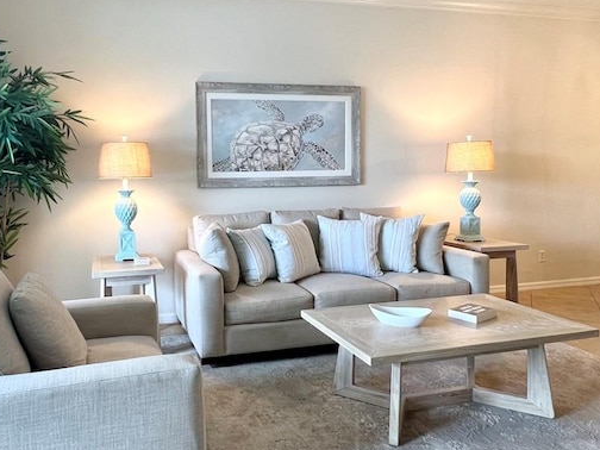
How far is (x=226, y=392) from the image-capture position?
276cm

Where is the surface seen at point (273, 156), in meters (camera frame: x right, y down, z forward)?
(-0.22, -0.55, 4.16)

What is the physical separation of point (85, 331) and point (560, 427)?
2.20 m

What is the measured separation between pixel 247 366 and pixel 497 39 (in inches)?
145

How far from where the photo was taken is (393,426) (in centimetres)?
223

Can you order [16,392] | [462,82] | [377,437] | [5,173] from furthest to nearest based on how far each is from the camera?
1. [462,82]
2. [5,173]
3. [377,437]
4. [16,392]

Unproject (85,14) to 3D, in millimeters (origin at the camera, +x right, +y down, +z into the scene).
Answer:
(-1539, -1505, 3619)

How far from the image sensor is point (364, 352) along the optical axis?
82.0 inches

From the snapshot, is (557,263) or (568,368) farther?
(557,263)

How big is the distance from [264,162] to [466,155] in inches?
63.9

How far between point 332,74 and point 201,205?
1.53 m

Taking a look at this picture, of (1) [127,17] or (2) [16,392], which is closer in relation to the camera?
(2) [16,392]

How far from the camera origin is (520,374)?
9.88ft

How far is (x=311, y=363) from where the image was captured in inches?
125

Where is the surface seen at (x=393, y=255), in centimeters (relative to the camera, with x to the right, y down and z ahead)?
(66, 22, 375)

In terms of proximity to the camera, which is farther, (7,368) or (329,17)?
(329,17)

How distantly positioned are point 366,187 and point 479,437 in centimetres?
252

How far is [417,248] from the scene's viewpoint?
383cm

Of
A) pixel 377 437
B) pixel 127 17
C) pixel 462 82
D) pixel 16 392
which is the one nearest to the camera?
pixel 16 392

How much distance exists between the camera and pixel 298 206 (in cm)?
430

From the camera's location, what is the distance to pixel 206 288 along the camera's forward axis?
2.98 meters

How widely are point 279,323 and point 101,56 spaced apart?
230 cm

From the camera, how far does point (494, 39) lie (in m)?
4.78
